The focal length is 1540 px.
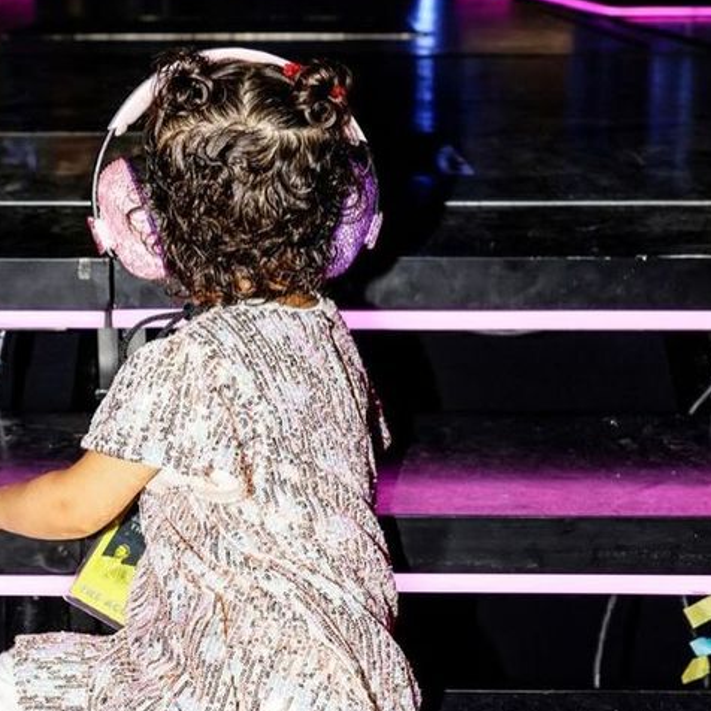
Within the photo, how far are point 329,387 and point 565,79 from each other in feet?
7.60

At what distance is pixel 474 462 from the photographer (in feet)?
6.25

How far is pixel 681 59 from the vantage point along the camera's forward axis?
4018 mm

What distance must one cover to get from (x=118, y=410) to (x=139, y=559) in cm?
21

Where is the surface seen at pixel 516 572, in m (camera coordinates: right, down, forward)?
(0.18, 0.25, 1.78)

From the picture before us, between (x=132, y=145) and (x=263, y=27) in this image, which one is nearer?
(x=132, y=145)

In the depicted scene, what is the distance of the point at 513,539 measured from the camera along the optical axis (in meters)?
1.76

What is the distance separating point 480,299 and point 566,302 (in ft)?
0.35

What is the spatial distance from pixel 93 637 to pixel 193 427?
32 centimetres

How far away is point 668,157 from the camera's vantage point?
2.61m

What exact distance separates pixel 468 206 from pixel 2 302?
69 cm

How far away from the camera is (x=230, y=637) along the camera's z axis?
1426 mm

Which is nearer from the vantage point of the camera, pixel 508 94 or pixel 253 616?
pixel 253 616

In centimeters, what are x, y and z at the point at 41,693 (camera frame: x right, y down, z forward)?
(-31, 34, 154)

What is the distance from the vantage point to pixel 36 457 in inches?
72.3

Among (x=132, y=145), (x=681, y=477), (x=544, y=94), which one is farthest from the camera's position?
(x=544, y=94)

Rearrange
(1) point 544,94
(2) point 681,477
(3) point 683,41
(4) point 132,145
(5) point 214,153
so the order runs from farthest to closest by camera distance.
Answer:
1. (3) point 683,41
2. (1) point 544,94
3. (4) point 132,145
4. (2) point 681,477
5. (5) point 214,153

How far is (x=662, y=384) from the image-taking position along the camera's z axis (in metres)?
2.44

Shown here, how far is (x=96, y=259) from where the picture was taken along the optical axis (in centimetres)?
186

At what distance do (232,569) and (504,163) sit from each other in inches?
50.5

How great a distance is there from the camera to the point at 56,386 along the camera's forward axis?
2.36 meters

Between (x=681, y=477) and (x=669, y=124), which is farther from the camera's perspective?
(x=669, y=124)

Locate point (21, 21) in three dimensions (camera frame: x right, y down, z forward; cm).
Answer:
(-108, -108, 485)
